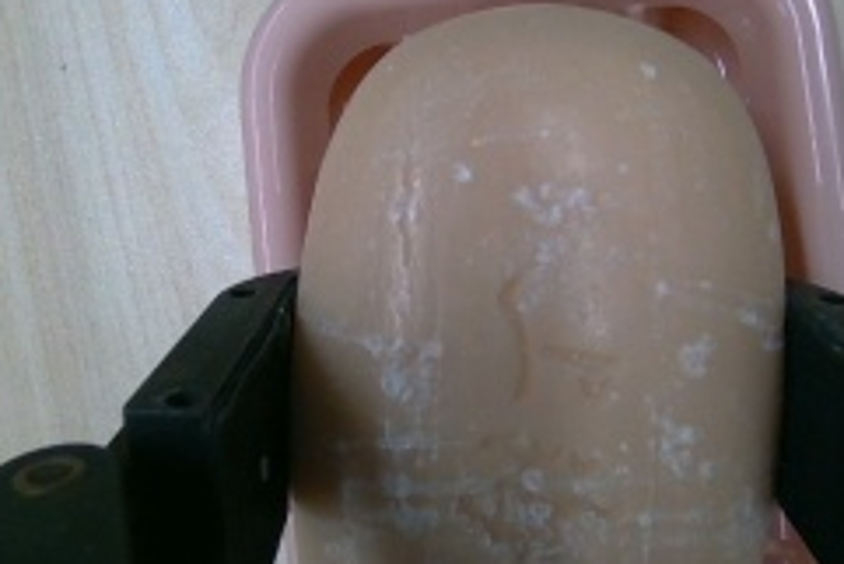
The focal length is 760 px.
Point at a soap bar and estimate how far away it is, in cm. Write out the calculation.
Pixel: (537, 362)
Edges: (295, 342), (779, 351)
Apparent size = √((779 - 295)² + (351 - 342)²) = 484 px
Real size ≈ 5.2 cm
Depth = focal length × real size / apparent size = 760 × 5.2 / 484 = 8.2 cm
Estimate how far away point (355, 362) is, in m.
0.078
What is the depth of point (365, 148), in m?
0.079
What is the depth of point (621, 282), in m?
0.075
